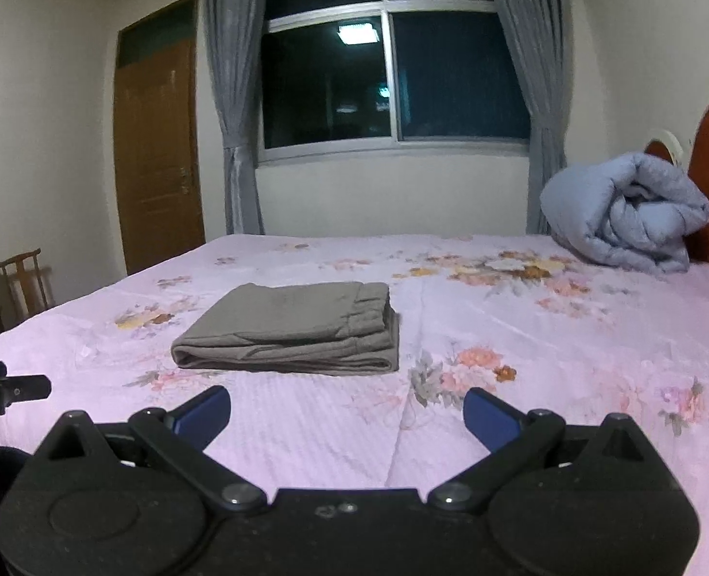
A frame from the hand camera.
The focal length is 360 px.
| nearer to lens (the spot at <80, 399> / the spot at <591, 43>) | spot at <80, 399> |
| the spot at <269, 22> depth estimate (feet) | 5.7 |
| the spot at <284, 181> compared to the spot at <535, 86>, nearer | spot at <535, 86> |
